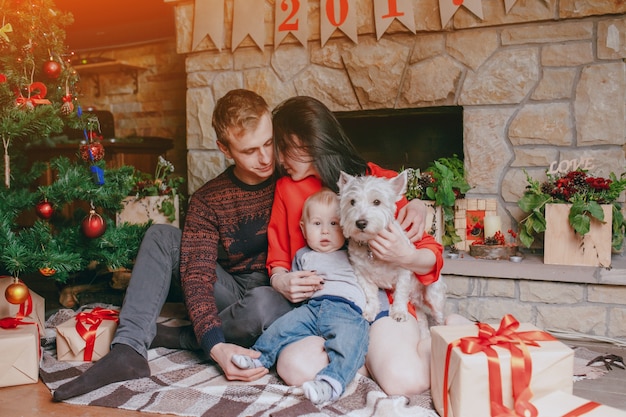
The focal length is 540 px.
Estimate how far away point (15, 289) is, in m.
1.877
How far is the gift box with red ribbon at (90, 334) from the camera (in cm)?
193.3
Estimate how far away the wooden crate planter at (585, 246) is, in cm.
229.1
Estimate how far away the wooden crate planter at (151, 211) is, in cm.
295.7
